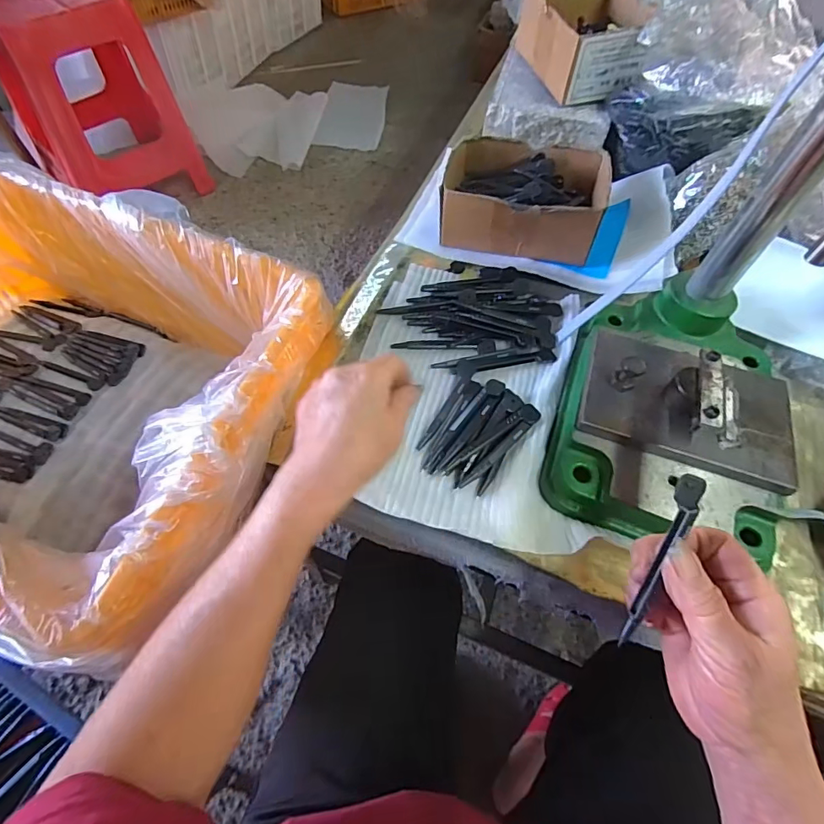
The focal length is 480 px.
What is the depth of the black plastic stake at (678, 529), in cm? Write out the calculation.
Edge pixels: (691, 475), (628, 641)
Actual size: about 9.6 cm
Apparent size = sqrt((691 - 628)^2 + (641 - 475)^2) = 178 px
Distance from the camera = focal length * actual size / apparent size = 480 * 9.6 / 178 = 25.9 cm
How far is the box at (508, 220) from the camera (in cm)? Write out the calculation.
Edge pixels: (441, 185), (608, 206)
Actual size: about 18.5 cm
Apparent size = sqrt((608 - 441)^2 + (206 - 185)^2) = 168 px
Distance from the camera = focal length * actual size / apparent size = 480 * 18.5 / 168 = 52.9 cm
